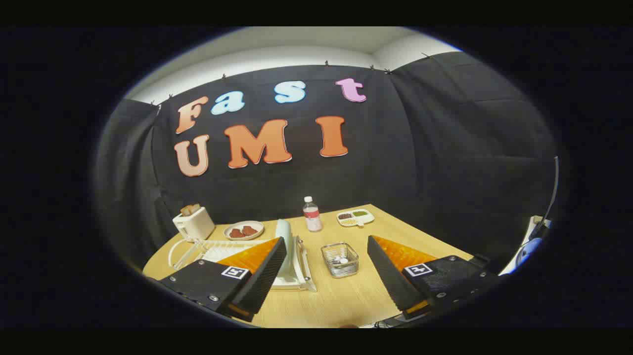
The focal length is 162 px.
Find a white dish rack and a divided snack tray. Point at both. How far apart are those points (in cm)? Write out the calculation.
White dish rack: at (231, 248), depth ≈ 49.9 cm
Divided snack tray: at (356, 217), depth ≈ 70.7 cm
Gap across the image ≈ 50.3 cm
Depth gap = 70.7 − 49.9 = 20.8 cm
Distance = √(gap across the image² + depth gap²) = √(50.3² + 20.8²) = 54.4 cm
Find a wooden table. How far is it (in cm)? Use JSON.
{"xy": [337, 301], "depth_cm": 26.5}
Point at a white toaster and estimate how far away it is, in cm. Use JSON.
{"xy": [193, 222], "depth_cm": 51.7}
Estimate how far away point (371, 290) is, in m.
0.280
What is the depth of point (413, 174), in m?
0.905
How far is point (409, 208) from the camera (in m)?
0.937
